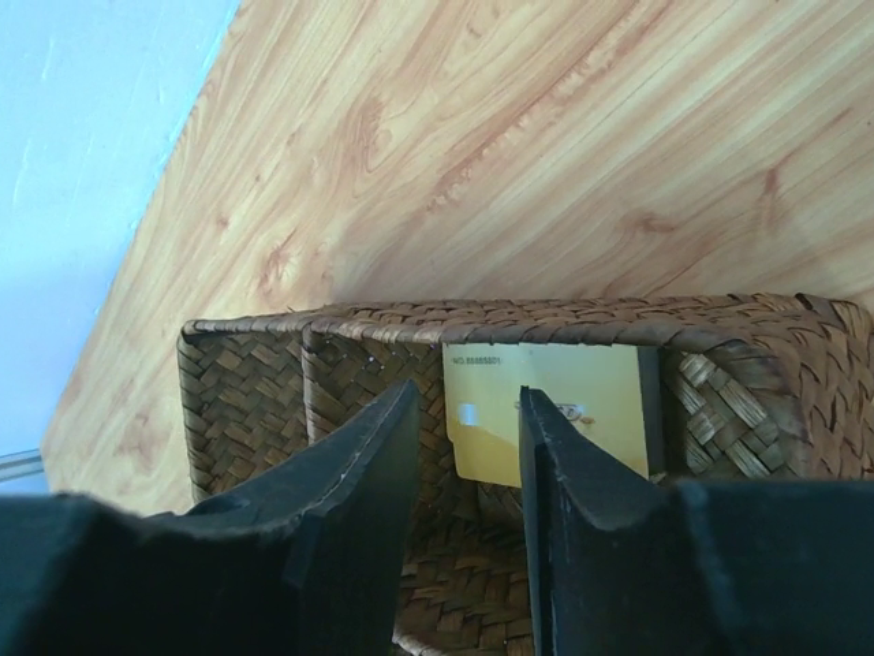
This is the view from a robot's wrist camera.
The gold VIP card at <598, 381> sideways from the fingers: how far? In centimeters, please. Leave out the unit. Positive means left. -4.0
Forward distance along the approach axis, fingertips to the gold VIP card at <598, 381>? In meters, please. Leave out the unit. 0.023
